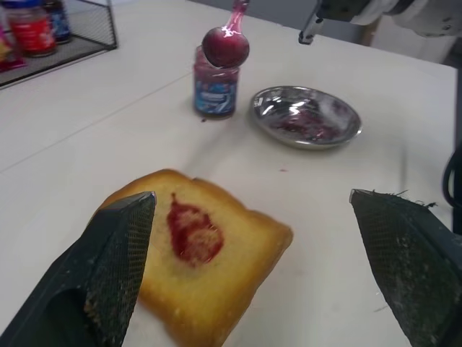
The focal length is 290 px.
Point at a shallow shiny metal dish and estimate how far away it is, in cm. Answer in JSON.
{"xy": [307, 116], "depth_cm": 39.0}
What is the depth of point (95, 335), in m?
0.060
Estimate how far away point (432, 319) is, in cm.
6.4
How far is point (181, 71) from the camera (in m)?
0.477
